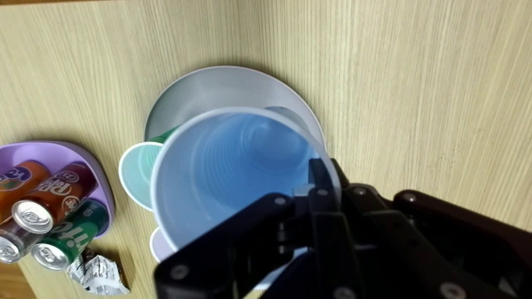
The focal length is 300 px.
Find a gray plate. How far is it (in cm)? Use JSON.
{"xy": [220, 86], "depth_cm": 40.3}
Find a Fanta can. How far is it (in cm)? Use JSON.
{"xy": [28, 173], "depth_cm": 46.3}
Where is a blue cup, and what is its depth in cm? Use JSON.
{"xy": [233, 157], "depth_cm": 23.6}
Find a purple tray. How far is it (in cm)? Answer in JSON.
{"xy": [54, 154], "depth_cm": 48.1}
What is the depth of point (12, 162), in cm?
49.4
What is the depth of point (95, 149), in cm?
47.3
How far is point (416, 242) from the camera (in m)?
0.09
